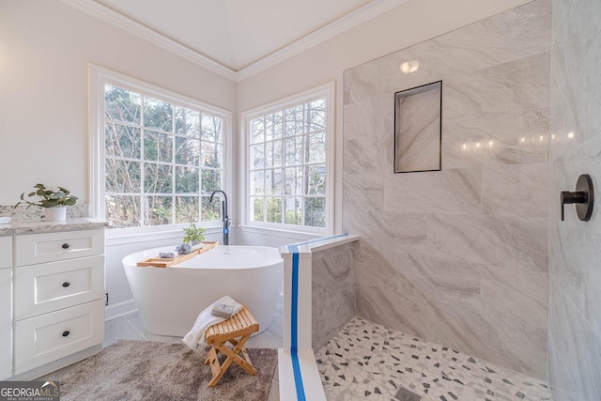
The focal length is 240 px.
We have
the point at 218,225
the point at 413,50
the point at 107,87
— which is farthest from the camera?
the point at 218,225

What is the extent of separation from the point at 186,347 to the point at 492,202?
2.36 m

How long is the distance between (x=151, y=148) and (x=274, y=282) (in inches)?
75.4

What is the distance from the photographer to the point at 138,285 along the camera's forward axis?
1920 mm

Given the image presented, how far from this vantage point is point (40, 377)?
146 centimetres

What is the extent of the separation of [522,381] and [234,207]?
3017 mm

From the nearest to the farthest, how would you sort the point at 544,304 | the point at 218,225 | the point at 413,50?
the point at 544,304 → the point at 413,50 → the point at 218,225

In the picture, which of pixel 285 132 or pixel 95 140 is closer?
pixel 95 140

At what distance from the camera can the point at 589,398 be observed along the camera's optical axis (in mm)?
738

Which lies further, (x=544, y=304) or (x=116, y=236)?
(x=116, y=236)

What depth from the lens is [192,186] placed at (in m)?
2.86

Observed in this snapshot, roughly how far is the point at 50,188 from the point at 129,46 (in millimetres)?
1480

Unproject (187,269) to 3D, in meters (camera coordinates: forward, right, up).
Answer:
(1.85, -0.89, -0.54)

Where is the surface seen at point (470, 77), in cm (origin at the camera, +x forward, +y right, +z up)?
(156, 112, 81)

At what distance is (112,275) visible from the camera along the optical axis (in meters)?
2.19

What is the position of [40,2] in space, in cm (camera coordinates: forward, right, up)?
(183, -201, 153)

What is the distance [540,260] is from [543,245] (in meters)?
0.09

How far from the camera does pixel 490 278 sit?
4.88ft

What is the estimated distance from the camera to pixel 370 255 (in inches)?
78.0

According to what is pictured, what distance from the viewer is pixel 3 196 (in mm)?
1683

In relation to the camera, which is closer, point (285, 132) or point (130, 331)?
point (130, 331)

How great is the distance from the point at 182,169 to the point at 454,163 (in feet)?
8.86

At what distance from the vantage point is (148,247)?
2445 millimetres
